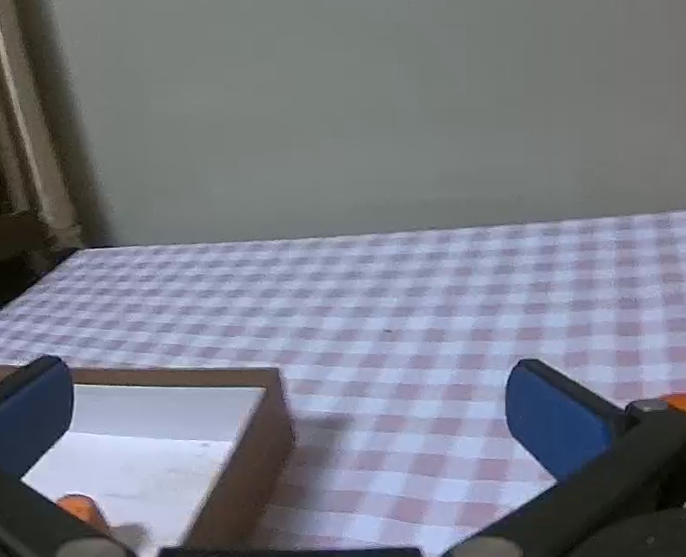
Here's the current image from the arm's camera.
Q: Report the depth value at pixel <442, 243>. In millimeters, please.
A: approximately 539 mm
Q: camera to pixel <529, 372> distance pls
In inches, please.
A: approximately 4.9 in
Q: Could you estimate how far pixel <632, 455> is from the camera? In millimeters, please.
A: approximately 79 mm
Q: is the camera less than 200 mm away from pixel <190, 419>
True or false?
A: false
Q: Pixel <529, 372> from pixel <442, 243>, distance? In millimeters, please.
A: approximately 418 mm
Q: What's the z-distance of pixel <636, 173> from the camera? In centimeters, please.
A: approximately 51.5 cm
